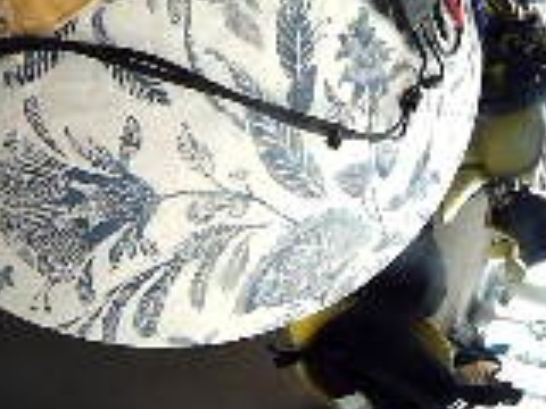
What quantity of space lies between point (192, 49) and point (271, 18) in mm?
56

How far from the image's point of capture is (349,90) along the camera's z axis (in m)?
0.177

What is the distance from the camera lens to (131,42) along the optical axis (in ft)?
0.311

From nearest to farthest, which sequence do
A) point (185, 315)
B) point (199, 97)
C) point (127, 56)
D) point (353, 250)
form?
point (127, 56)
point (199, 97)
point (185, 315)
point (353, 250)

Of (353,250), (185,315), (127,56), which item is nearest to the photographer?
(127,56)

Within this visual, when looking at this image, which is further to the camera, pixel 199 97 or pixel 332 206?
pixel 332 206

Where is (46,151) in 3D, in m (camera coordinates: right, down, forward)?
(-0.105, -0.015, 0.093)

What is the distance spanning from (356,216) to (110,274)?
0.598ft

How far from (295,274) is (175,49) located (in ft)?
0.565

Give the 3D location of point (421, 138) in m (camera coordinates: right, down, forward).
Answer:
(0.160, -0.060, 0.251)

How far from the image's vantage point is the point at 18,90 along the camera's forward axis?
0.076m

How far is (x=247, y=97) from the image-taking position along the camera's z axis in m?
0.118

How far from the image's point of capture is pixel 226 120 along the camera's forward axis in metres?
0.135

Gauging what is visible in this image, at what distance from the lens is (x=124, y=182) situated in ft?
0.387

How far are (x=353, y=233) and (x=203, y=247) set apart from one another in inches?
5.06

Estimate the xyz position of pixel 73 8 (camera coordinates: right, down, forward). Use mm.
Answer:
(-89, -77, 69)

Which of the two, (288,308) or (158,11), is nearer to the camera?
(158,11)

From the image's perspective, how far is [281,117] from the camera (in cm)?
12.9

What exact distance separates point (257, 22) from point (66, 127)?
121mm

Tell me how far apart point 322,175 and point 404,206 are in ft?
0.422

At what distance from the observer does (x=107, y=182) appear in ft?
0.372

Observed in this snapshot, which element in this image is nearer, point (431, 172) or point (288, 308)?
point (288, 308)

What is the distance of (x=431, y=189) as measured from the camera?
29.1cm
